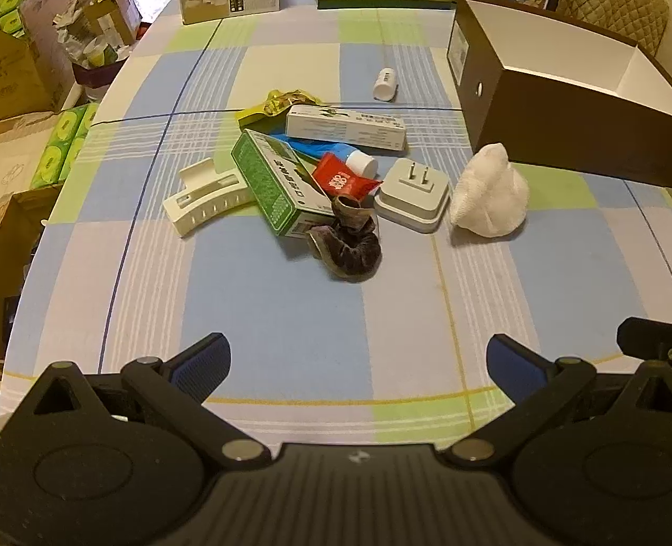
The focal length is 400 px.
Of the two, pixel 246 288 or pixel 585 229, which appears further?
pixel 585 229

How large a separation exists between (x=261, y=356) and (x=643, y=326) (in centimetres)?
25.5

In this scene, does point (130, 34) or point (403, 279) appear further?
point (130, 34)

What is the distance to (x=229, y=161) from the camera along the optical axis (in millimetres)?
405

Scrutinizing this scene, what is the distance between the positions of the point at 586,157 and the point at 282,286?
385mm

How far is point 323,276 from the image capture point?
0.333m

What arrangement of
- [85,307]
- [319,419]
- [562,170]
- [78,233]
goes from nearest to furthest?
[319,419]
[85,307]
[78,233]
[562,170]

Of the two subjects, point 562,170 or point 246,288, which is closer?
point 246,288

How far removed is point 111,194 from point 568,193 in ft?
1.704

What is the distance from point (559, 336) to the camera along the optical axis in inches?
12.03

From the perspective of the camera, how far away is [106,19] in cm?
83.2

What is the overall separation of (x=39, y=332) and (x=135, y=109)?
0.321 meters

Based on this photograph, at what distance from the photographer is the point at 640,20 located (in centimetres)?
63.3

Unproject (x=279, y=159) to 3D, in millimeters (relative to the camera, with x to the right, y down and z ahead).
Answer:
(-52, -102, 342)

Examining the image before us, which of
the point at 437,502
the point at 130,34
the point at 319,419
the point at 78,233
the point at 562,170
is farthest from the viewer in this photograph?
the point at 130,34

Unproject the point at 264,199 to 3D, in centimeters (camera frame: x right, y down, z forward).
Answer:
(-6.0, -6.1, 32.0)

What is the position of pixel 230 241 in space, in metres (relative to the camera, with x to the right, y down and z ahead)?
(-0.096, -0.028, 0.349)

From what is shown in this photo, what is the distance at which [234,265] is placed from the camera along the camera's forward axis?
33.6 cm

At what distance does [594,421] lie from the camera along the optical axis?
0.061 m

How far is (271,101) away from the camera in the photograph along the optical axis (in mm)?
425

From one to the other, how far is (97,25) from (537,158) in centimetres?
121.1

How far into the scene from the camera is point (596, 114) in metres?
0.337

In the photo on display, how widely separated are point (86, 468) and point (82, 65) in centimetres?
129.6
